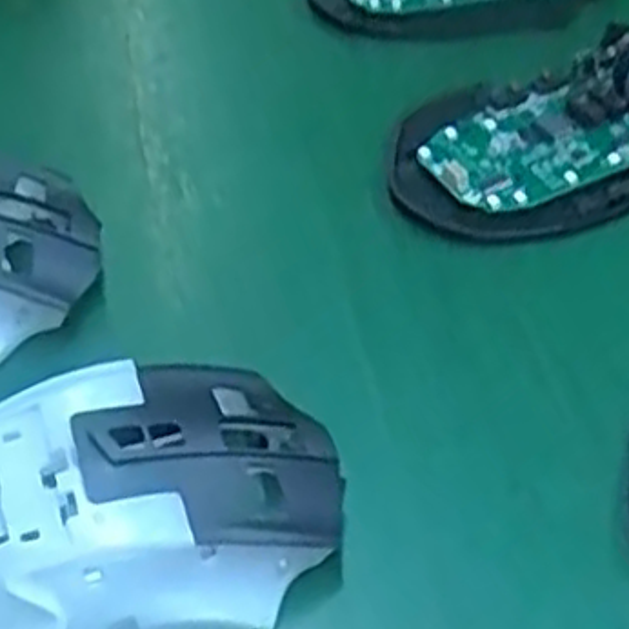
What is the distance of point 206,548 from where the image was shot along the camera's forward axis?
25.9 cm

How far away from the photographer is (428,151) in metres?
0.374

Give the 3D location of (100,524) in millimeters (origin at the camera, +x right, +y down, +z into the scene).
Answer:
(-48, 47, 254)

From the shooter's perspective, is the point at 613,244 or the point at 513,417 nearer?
the point at 513,417

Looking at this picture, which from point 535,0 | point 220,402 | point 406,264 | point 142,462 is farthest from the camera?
point 535,0

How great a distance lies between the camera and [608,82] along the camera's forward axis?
15.33 inches

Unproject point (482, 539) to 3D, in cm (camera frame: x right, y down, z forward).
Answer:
(4.2, 5.6, 29.0)

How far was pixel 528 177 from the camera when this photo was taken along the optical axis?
0.368m

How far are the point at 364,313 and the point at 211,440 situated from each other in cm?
8.6

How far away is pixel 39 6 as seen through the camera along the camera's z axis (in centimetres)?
53.7

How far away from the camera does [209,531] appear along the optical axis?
26.1cm

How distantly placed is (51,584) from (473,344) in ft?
0.459

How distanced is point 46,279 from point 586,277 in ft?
0.524

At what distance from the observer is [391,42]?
43.5cm

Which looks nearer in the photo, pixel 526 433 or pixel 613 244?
pixel 526 433

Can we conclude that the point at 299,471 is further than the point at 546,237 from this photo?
No

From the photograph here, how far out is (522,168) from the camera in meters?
0.370

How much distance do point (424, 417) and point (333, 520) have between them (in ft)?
0.149

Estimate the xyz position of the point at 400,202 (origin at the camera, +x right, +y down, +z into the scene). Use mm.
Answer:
(27, -36, 369)

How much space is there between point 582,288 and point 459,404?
0.059 metres

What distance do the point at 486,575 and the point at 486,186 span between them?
131 millimetres

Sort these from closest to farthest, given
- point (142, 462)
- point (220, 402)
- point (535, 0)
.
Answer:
1. point (142, 462)
2. point (220, 402)
3. point (535, 0)

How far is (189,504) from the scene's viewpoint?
0.859 ft
